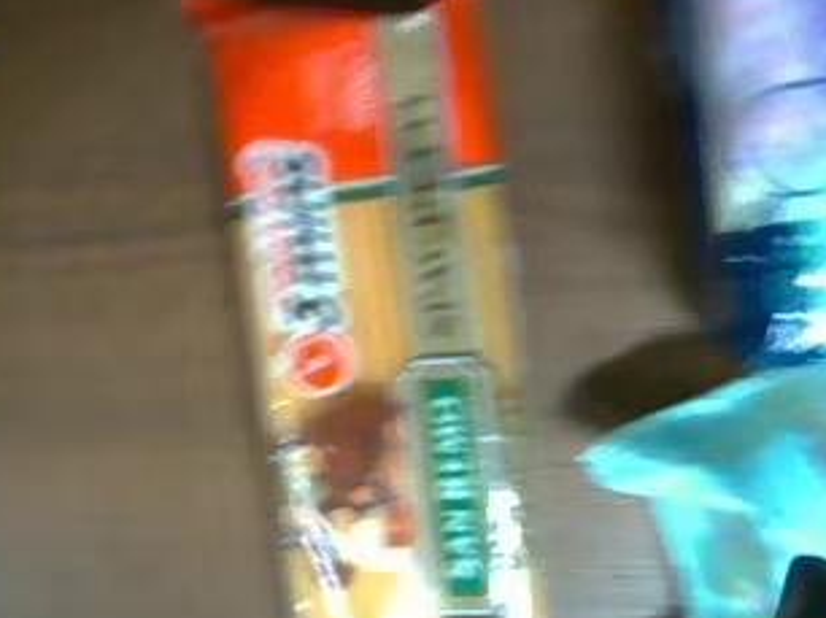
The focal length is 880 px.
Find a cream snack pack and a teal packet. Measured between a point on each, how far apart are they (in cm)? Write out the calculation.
Cream snack pack: pixel (363, 171), depth ≈ 25.0 cm
Teal packet: pixel (746, 465), depth ≈ 24.7 cm
Gap across the image ≈ 13.7 cm
Depth gap = 25.0 − 24.7 = 0.3 cm
Total distance = √(gap across the image² + depth gap²) = √(13.7² + 0.3²) = 13.7 cm
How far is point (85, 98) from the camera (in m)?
0.299
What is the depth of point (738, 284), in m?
0.226
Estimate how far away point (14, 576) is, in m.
0.320
